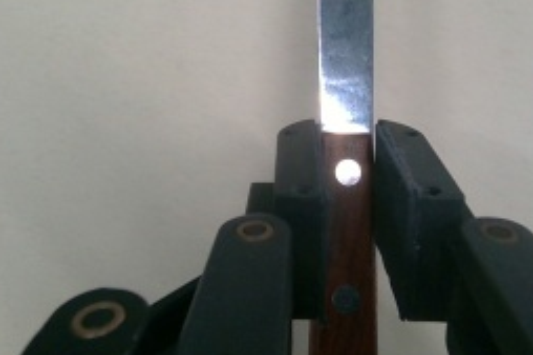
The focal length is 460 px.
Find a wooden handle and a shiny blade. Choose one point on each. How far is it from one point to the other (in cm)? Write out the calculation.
Wooden handle: pixel (343, 337), depth ≈ 8.6 cm
Shiny blade: pixel (355, 89), depth ≈ 9.5 cm
Difference across the image ≈ 4.8 cm
Depth difference = 9.5 − 8.6 = 0.9 cm
Total distance = √(difference across the image² + depth difference²) = √(4.8² + 0.9²) = 4.9 cm
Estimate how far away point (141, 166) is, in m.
0.150
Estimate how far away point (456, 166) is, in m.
0.140
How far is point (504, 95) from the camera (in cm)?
14.3
